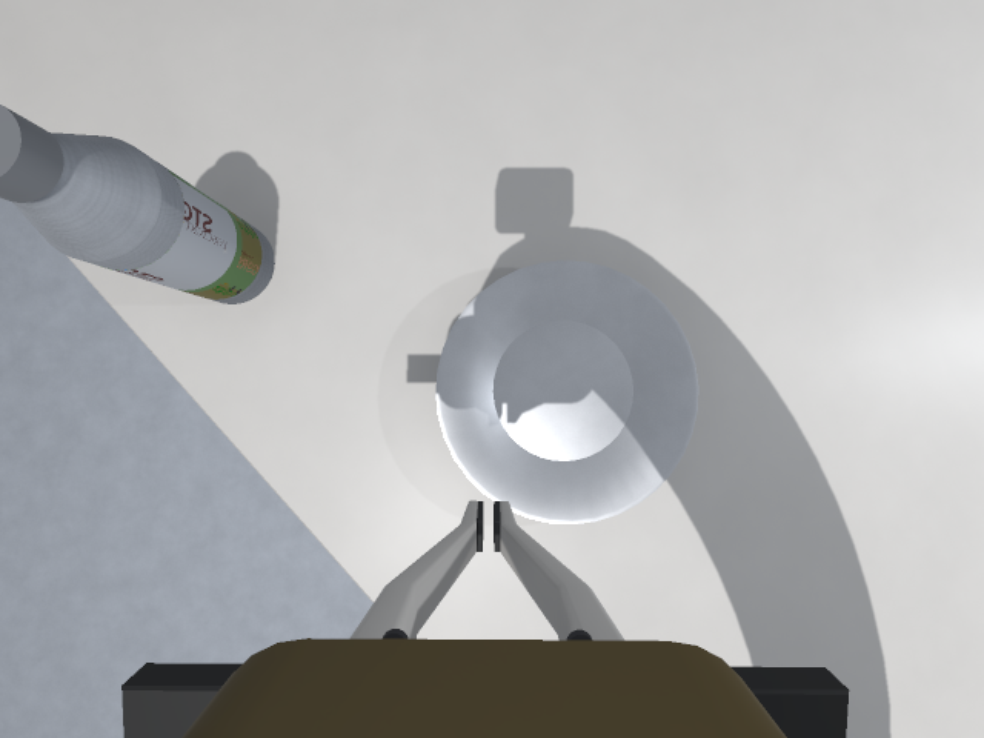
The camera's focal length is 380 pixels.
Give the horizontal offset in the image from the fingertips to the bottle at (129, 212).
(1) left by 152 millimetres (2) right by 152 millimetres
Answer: 1
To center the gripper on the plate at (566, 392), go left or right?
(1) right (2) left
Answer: 1
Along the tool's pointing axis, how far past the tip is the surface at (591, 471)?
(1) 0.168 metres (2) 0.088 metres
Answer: 2
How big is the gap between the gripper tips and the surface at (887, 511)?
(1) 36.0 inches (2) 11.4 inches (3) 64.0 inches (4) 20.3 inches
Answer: 2
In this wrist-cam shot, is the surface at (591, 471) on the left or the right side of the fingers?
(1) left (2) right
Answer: 2
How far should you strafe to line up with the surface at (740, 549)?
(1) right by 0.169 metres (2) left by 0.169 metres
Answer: 1
